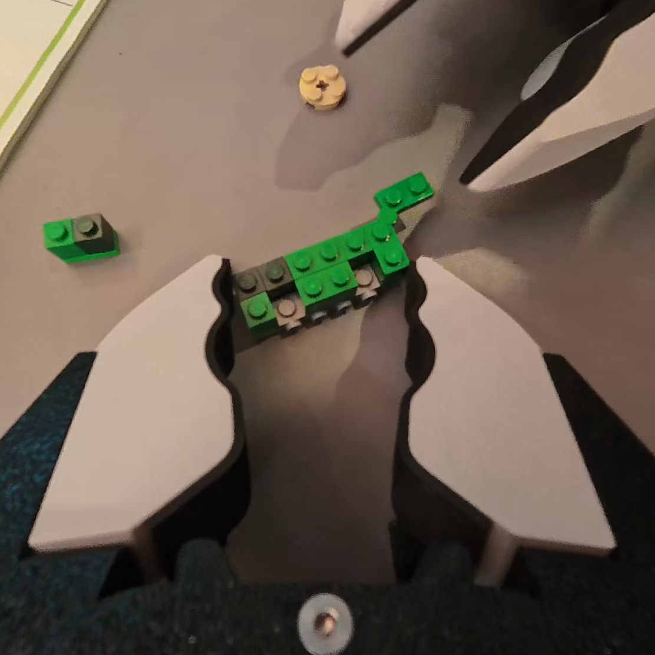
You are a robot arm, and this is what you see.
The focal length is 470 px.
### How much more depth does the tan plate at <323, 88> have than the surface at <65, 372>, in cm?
7.3 cm.

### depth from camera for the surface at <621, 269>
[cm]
15.4 cm.

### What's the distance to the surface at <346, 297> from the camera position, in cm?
13.5 cm.

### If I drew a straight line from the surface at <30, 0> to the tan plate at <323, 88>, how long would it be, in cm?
10.8 cm.

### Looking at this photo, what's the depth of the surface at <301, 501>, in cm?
13.3 cm.

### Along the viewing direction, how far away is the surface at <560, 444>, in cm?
7.6 cm.

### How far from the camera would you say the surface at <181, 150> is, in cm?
15.2 cm.

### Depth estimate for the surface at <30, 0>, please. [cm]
15.8 cm.

